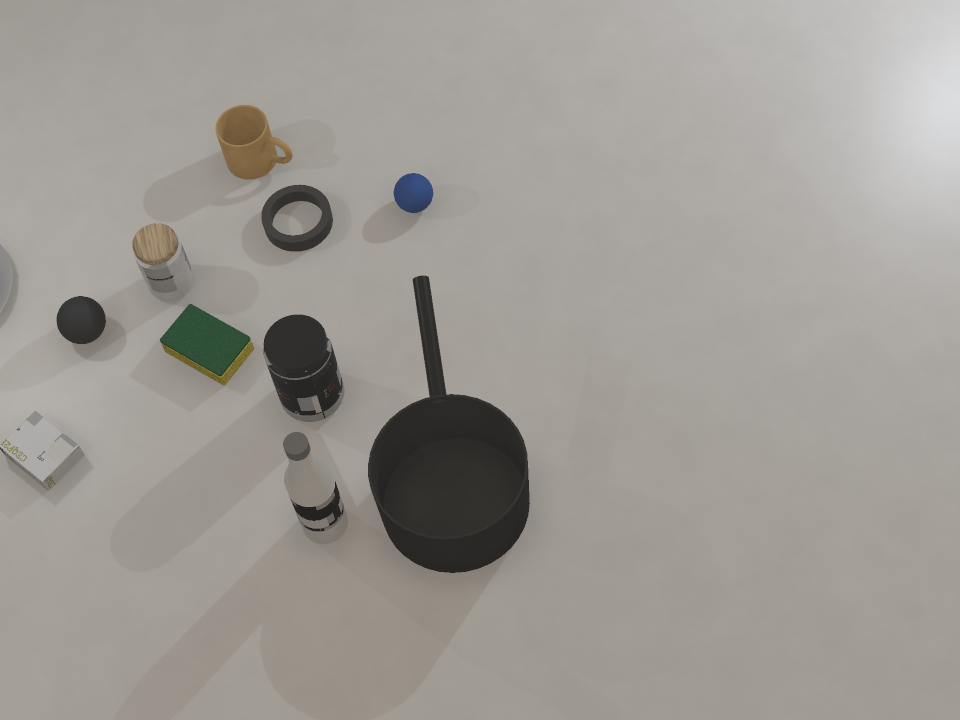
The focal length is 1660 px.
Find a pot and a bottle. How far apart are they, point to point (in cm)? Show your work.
Pot: pixel (449, 470), depth: about 218.4 cm
Bottle: pixel (313, 491), depth: about 202.3 cm
Gap across the image: about 16.3 cm
Depth gap = 218.4 - 202.3 = 16.1 cm
Total distance = sqrt(gap across the image^2 + depth gap^2) = sqrt(16.3^2 + 16.1^2) = 22.9 cm
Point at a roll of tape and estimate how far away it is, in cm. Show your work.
Pixel: (290, 197)
Opposite edges: (264, 229), (329, 207)
Apparent size = sqrt((329 - 264)^2 + (229 - 207)^2) = 69 px
True size: about 9.8 cm
Distance = focal length * true size / apparent size = 1660 * 9.8 / 69 = 235.8 cm
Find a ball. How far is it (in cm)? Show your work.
Pixel: (81, 320)
Opposite edges: (57, 320), (105, 320)
Apparent size = 105 - 57 = 48 px
True size: about 6.4 cm
Distance = focal length * true size / apparent size = 1660 * 6.4 / 48 = 221.3 cm
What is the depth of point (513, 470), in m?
2.178
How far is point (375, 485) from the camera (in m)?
2.103
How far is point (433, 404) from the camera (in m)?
2.126
